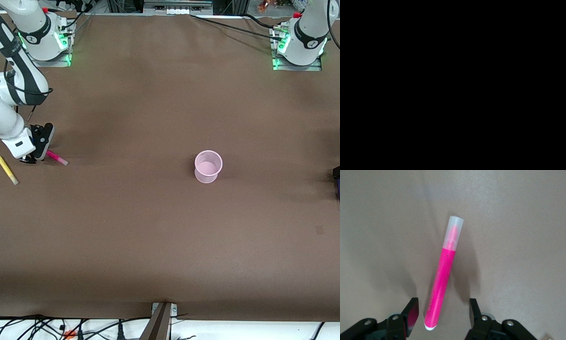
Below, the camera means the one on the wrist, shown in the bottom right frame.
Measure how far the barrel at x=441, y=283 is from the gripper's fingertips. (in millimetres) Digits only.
35
